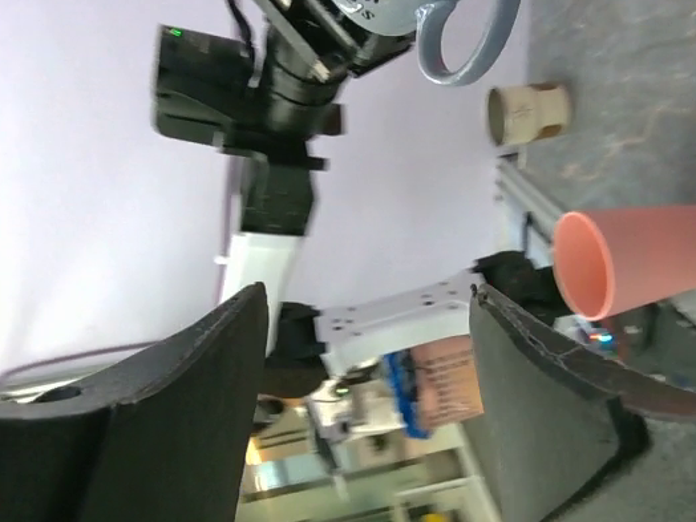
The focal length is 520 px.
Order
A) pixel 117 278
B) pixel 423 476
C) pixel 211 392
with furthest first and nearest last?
pixel 423 476
pixel 117 278
pixel 211 392

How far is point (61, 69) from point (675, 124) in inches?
28.58

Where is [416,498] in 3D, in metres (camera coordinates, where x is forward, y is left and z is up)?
(4.157, -0.548, -1.885)

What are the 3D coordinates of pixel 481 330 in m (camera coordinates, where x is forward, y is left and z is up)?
(0.134, -0.035, -0.018)

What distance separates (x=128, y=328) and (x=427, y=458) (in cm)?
384.5

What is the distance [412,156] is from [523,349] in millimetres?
758

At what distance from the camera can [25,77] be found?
686 millimetres

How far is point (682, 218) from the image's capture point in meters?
0.382

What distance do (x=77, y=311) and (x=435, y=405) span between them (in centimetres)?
66.9

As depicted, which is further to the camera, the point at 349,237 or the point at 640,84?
the point at 349,237

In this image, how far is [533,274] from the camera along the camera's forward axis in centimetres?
57.5

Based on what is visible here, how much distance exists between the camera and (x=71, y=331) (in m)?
0.908

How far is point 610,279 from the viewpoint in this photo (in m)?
0.366

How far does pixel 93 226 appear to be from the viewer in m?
0.811

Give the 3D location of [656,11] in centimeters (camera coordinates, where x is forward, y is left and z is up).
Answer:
(43.4, -27.4, 22.2)

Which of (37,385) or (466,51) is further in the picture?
(37,385)

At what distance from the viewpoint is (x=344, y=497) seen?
14.101 ft

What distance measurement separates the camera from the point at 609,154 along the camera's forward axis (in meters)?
0.548

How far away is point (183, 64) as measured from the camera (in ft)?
1.039

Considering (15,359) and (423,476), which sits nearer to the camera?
(15,359)

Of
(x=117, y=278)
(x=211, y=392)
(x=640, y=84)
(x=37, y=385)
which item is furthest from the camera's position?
(x=37, y=385)

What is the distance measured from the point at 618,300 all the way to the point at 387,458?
4.248 m

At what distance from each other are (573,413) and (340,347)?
0.497 meters
